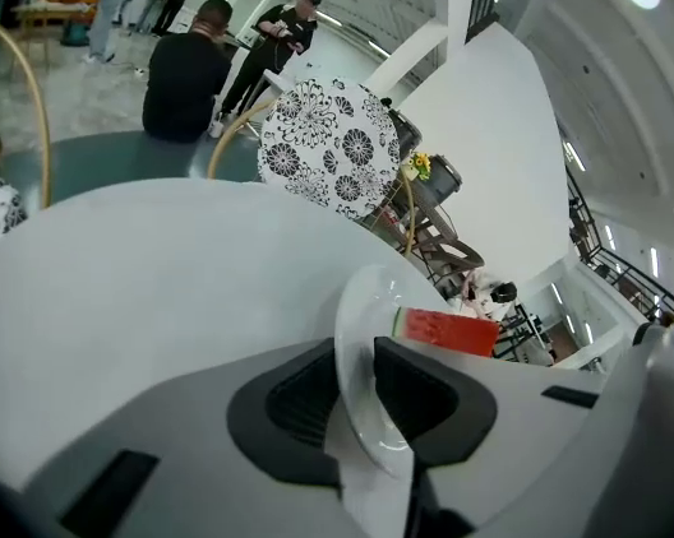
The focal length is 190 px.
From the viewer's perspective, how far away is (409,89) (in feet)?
10.184

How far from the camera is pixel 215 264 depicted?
0.101 metres

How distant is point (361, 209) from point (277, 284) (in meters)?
0.480

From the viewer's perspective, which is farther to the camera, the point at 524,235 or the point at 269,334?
the point at 524,235

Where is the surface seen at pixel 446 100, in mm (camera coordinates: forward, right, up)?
(1899, 1556, 2450)

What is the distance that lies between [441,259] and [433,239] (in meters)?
0.156

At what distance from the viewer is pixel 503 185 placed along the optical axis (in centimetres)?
203.1

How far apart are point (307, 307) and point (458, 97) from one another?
346.7 centimetres

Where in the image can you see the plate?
(363, 316)

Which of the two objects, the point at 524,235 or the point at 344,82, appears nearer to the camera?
the point at 344,82

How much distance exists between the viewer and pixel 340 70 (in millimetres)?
3364

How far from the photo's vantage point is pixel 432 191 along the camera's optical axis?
2076mm

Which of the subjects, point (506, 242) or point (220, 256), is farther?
point (506, 242)

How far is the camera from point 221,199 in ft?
0.391

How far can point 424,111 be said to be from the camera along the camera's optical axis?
6.931 feet

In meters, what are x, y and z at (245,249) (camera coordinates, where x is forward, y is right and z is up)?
(0.118, -0.058, 0.012)

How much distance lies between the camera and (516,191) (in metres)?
1.975

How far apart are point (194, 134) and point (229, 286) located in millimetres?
1371

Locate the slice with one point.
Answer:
(447, 333)
